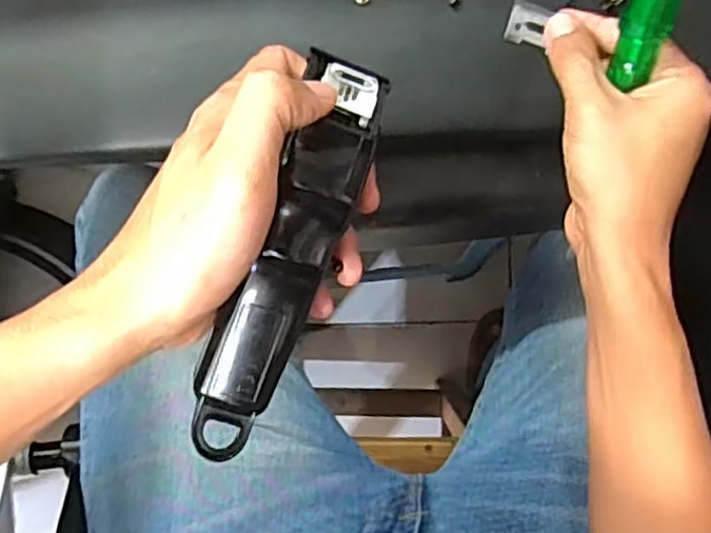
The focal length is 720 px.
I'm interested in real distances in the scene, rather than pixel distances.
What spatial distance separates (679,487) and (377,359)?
785 mm

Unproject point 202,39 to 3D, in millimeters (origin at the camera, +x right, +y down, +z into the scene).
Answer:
(-97, -145, 465)

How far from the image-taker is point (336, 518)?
1.605 ft

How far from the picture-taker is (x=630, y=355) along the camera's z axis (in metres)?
0.359

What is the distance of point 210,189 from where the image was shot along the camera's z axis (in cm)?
25.3

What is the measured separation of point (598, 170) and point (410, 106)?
15.0cm

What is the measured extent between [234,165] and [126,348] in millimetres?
78

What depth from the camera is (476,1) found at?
45.5 centimetres

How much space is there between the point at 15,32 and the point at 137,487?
30.9cm

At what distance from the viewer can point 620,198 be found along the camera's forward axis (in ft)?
1.151

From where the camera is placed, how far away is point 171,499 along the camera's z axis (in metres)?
0.485

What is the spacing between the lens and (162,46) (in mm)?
464

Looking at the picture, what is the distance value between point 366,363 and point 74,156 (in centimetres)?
69.6

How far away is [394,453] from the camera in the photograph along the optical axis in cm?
62.1

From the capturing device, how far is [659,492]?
1.184ft

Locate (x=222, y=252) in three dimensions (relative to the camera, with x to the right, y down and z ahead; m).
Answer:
(-0.047, -0.005, 0.258)

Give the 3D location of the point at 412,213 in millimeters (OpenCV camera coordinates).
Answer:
(42, -38, 515)
